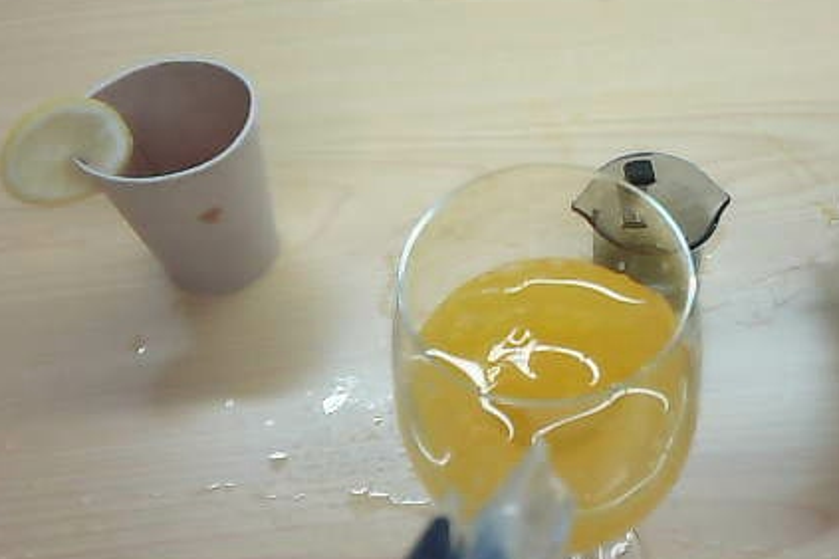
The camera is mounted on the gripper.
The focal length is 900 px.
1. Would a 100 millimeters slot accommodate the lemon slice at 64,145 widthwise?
yep
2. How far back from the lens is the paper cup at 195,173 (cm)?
36.0 centimeters
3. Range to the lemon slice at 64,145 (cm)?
35.9 centimeters
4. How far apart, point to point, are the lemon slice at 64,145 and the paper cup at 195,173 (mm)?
52 millimeters
